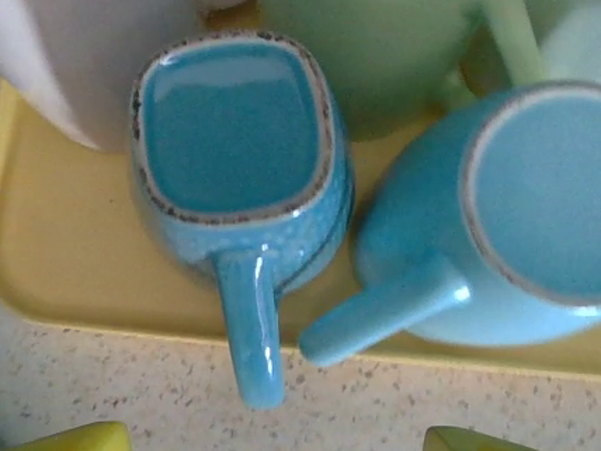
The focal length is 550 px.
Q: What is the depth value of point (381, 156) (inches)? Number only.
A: 9.6
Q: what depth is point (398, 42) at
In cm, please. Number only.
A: 17.2
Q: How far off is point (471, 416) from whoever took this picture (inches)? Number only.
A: 9.1
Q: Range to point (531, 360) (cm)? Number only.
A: 23.1
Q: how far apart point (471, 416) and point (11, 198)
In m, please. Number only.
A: 0.219
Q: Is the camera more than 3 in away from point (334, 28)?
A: Yes
